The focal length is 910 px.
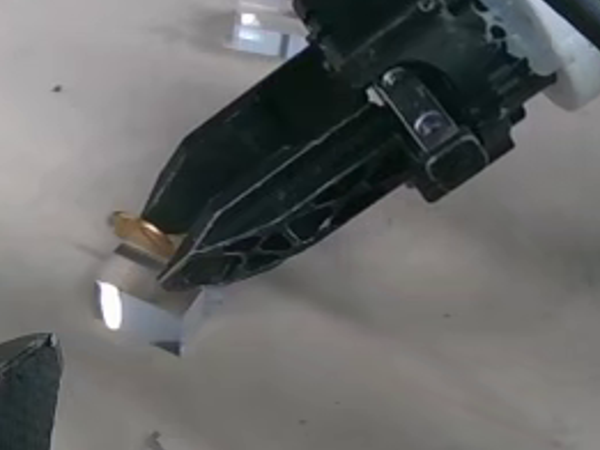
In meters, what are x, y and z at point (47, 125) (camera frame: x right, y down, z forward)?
(-0.090, -0.036, 0.325)

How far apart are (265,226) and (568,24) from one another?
83mm

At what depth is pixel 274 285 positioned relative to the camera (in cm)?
28.3

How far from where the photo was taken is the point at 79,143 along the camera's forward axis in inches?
12.58

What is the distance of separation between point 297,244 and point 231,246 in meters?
0.017

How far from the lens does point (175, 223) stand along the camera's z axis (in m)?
0.253

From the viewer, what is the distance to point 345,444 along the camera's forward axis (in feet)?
0.812

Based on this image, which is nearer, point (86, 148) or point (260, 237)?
point (260, 237)

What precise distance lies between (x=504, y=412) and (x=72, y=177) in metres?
0.160

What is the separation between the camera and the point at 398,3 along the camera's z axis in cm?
21.1

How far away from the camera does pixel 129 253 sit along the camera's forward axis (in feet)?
0.886

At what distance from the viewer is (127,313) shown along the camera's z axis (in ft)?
0.856

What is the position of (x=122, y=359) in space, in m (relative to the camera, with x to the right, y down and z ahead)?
(-0.051, 0.039, 0.257)

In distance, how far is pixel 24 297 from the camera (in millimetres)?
268

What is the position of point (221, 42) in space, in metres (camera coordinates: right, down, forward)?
(-0.031, -0.073, 0.370)

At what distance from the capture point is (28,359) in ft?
0.298

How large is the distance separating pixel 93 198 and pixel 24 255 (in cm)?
3.3

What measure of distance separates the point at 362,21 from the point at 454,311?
108 mm

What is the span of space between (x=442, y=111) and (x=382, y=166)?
2.3 centimetres
